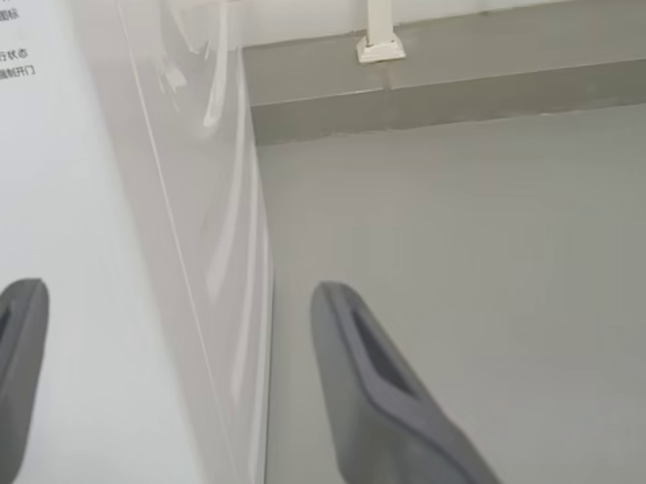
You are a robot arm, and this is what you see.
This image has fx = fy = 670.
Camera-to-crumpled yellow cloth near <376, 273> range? Not found
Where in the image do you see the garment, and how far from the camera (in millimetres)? Not in the image
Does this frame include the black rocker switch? No
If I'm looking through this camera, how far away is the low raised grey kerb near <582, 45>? 980 mm
